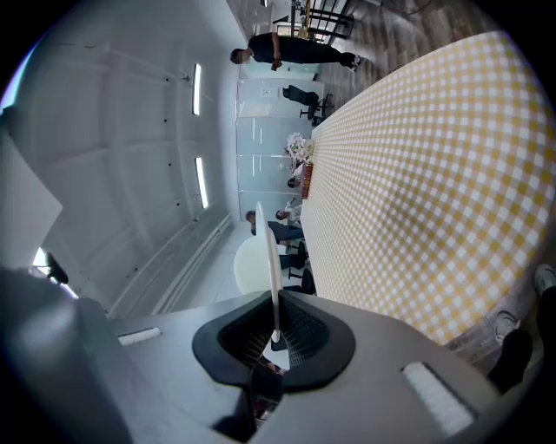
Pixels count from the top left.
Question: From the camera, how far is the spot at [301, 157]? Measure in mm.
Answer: 880

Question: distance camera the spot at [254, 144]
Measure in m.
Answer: 3.24

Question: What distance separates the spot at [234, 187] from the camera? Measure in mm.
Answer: 3925

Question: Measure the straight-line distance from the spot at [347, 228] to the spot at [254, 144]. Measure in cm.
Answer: 372

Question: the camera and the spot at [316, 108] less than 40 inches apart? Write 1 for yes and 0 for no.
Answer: 0

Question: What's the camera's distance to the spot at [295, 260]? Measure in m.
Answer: 2.96

